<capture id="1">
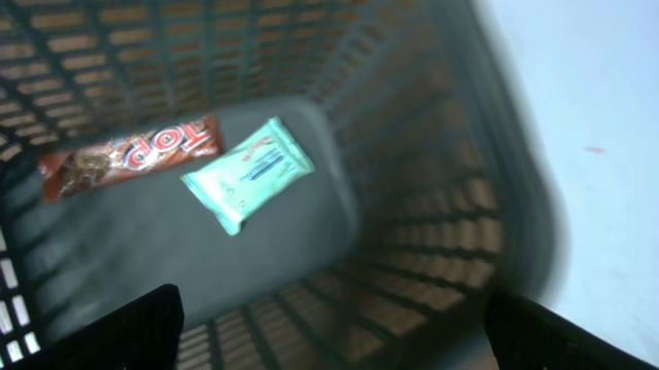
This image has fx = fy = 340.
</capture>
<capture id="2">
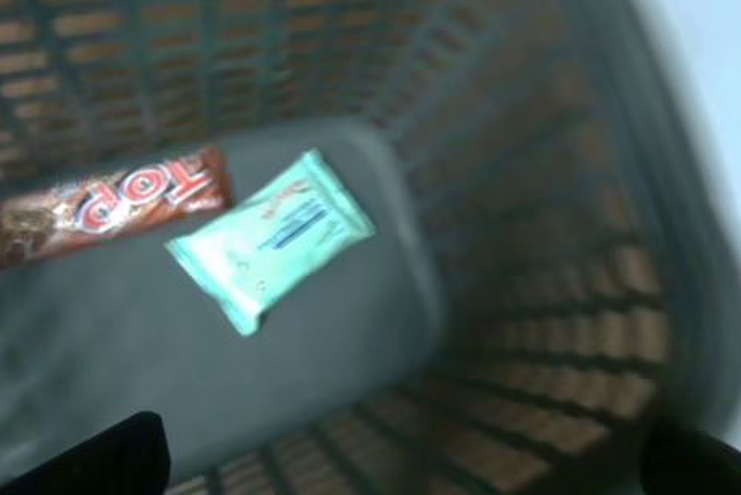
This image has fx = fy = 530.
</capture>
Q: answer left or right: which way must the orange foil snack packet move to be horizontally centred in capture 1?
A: right
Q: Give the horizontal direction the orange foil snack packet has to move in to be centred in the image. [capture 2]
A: right
